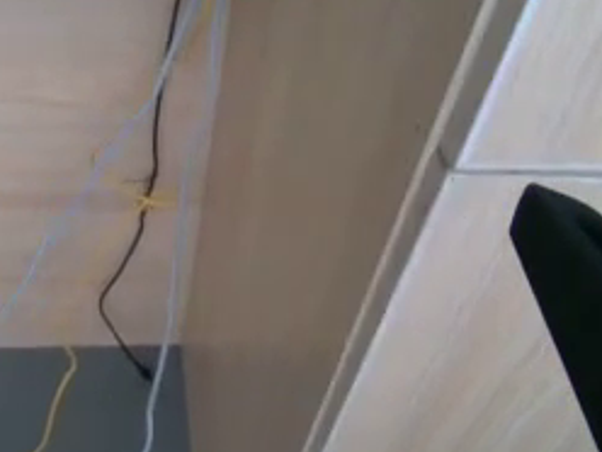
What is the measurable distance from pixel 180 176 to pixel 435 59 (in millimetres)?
596

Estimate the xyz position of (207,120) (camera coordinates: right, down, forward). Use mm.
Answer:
(-105, -112, 878)

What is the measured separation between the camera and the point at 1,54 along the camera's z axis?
2.576 ft

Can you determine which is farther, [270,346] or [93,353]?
[93,353]

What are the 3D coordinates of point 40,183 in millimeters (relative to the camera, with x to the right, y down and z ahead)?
(-307, -47, 912)

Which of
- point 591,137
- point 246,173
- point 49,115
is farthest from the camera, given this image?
point 49,115

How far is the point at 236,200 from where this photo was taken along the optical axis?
2.504 ft

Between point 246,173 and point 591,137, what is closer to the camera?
point 591,137

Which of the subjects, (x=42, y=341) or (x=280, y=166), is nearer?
(x=280, y=166)

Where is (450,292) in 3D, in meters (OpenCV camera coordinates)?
(0.071, 0.035, 0.425)

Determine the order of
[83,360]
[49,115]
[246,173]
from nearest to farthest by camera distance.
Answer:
1. [246,173]
2. [49,115]
3. [83,360]

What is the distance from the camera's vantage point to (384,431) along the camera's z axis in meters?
0.52

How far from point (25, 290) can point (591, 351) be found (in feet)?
3.32

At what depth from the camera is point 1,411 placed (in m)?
1.04

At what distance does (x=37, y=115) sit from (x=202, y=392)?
379mm

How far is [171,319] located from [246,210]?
17.21 inches

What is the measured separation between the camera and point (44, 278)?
102.8 cm

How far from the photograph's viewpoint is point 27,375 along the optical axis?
3.561ft

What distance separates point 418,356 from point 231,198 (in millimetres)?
367

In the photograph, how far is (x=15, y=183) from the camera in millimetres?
906

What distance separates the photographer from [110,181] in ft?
3.05

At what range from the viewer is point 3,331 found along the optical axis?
109.6 centimetres

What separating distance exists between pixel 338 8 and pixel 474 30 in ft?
0.54
